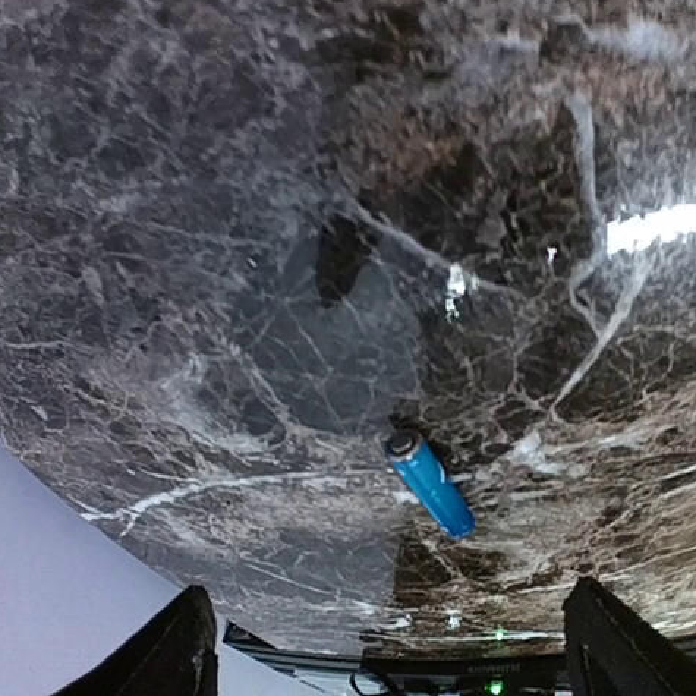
The distance from the fingertips to the blue battery at (411, 454) is 4 cm.
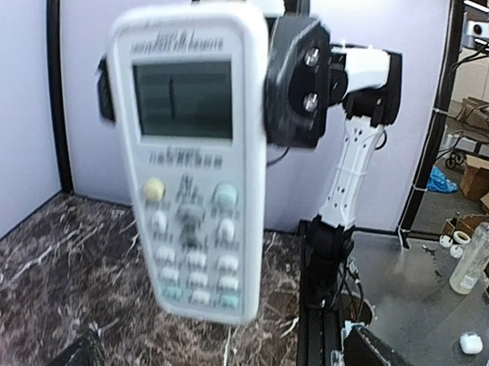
The distance from the fingertips to the white remote control at (188, 63) is 9 cm.
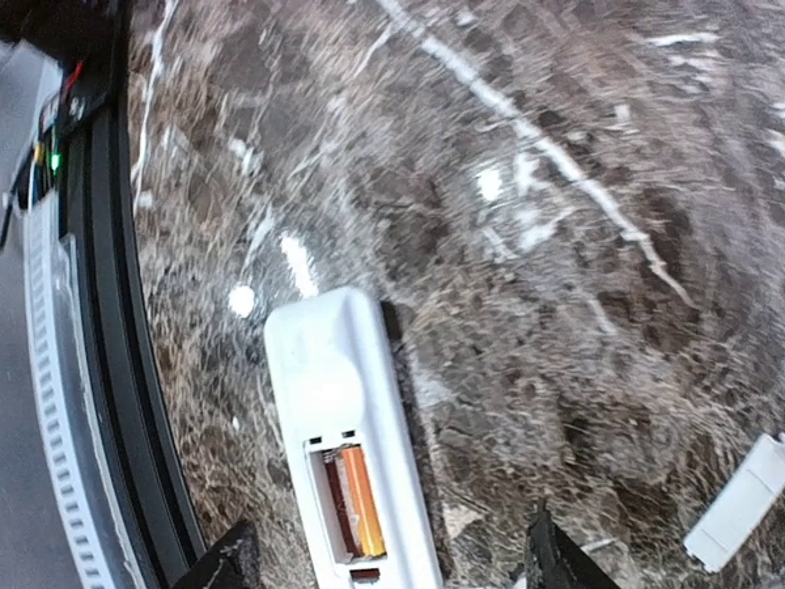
The distance from the fingertips to the orange battery at (369, 530) is 7 cm.
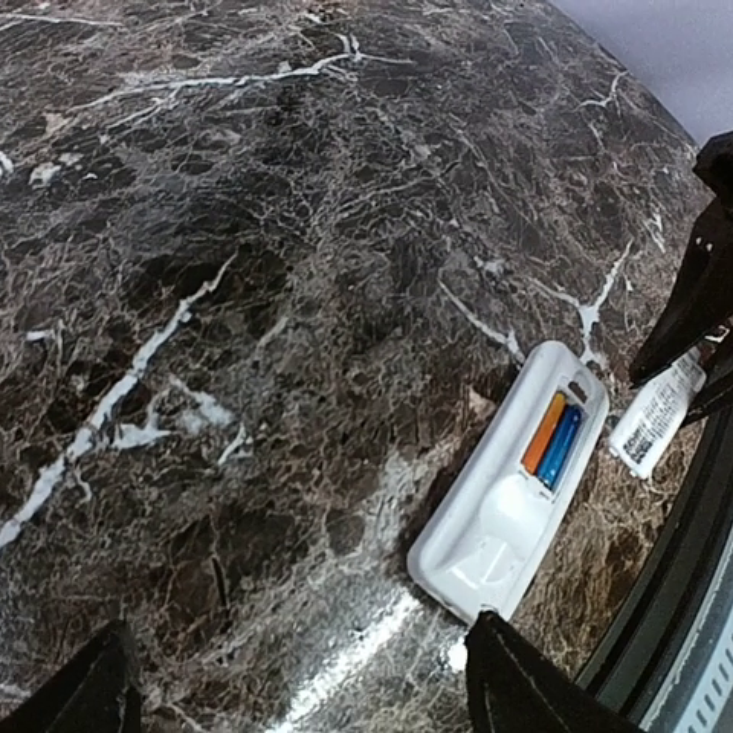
The distance from the fingertips to the orange battery at (544, 434) is 15 cm.
